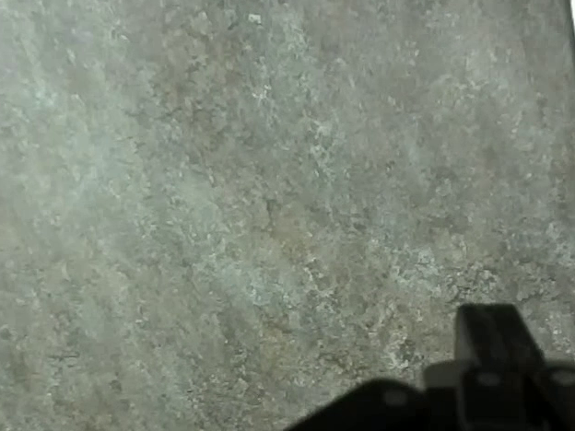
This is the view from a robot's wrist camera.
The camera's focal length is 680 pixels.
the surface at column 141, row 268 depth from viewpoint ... 115.6 cm
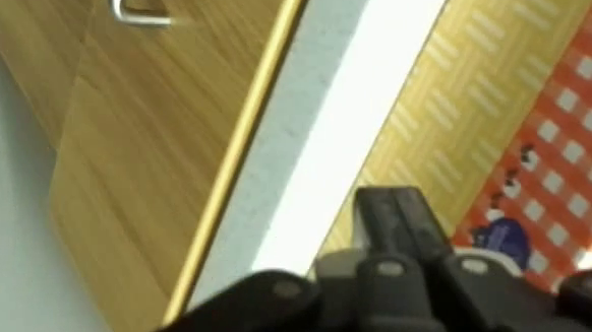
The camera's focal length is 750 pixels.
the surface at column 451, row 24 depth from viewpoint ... 27.0 cm
